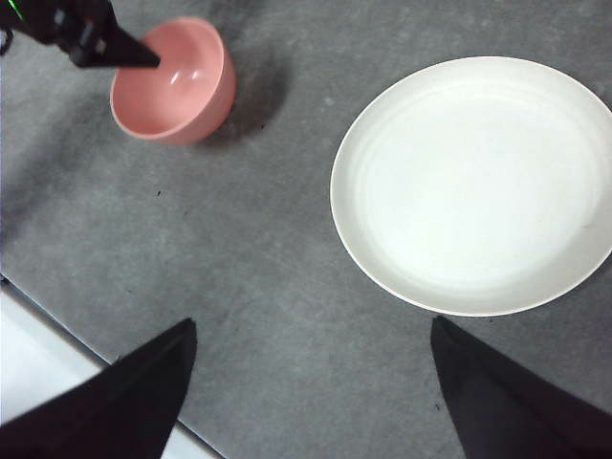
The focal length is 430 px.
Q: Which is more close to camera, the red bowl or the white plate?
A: The white plate.
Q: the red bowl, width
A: 11.7 centimetres.
